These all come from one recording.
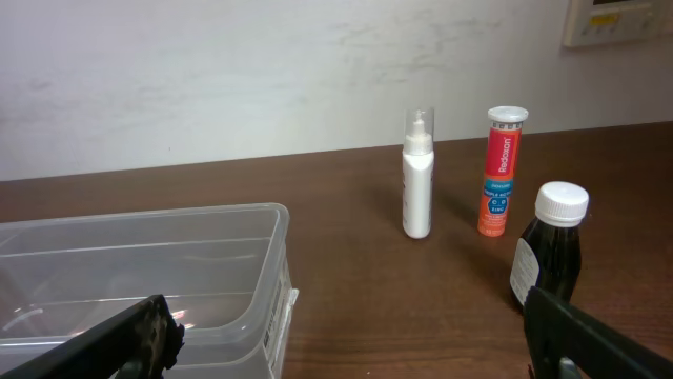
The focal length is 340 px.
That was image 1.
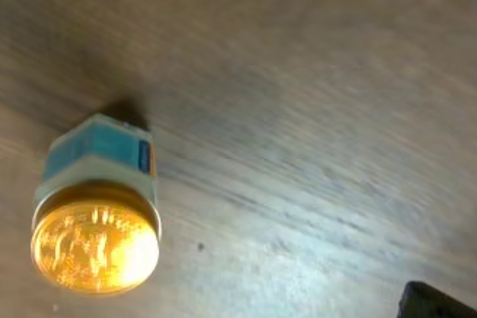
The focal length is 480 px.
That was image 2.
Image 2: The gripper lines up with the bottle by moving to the left.
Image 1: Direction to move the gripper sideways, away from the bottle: left.
